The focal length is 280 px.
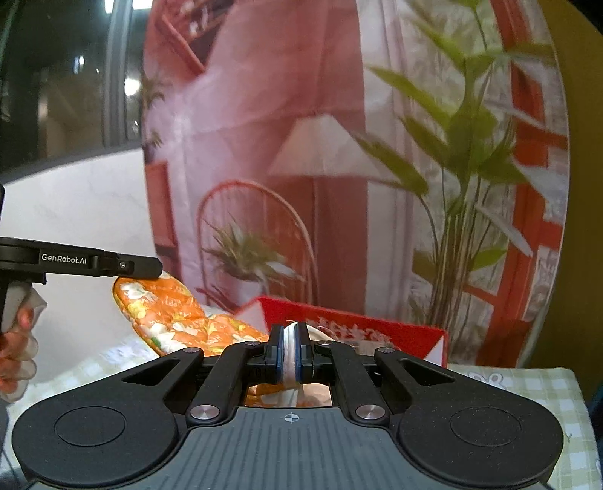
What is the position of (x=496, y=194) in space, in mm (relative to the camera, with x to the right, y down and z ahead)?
(352, -116, 372)

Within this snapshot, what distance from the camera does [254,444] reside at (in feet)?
0.15

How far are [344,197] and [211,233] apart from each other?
1.333 feet

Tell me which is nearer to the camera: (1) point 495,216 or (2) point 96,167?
(1) point 495,216

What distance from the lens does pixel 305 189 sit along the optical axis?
556mm

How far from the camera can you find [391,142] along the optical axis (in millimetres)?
441

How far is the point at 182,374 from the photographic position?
0.237 feet

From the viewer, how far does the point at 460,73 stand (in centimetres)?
32.7

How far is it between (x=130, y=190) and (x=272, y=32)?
2.828 feet

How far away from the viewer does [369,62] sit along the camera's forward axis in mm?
401

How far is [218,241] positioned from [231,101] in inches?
14.81

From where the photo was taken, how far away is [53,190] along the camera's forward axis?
826 millimetres

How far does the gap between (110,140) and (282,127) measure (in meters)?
1.00

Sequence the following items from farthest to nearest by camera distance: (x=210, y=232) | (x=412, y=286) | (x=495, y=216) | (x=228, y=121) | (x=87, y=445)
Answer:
1. (x=210, y=232)
2. (x=228, y=121)
3. (x=412, y=286)
4. (x=495, y=216)
5. (x=87, y=445)

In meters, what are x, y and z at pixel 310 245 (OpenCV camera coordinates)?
(0.045, -0.037, 0.595)

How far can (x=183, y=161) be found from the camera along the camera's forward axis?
0.77 metres

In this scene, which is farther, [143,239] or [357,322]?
[143,239]

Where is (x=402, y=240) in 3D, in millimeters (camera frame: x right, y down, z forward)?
(215, -43, 502)

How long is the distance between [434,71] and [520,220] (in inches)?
11.61

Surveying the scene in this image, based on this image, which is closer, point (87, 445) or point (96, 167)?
point (87, 445)

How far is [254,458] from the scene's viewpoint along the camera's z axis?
0.04 m

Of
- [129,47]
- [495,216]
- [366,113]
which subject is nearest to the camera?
[495,216]

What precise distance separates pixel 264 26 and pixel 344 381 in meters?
0.72
